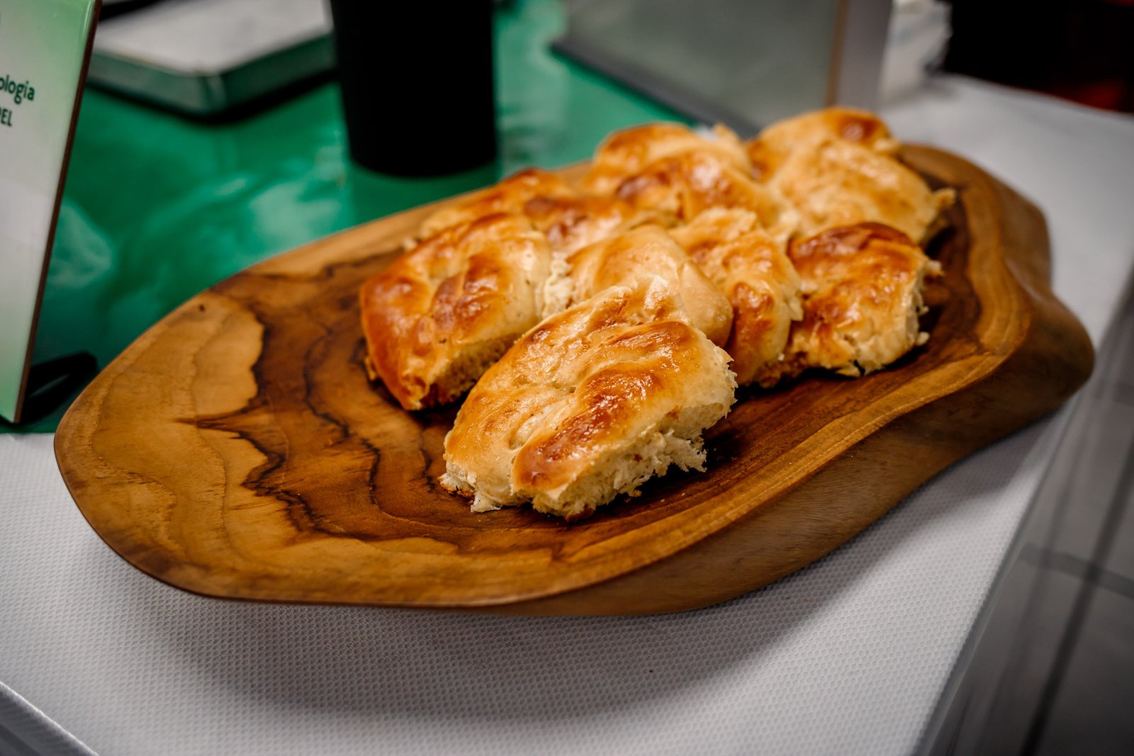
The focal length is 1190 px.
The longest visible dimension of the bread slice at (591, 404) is 3.7 in.
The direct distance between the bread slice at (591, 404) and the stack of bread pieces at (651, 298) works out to 2.0 in.
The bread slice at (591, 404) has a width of 2.4 in.
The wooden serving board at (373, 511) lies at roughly 14.8 in from the camera.
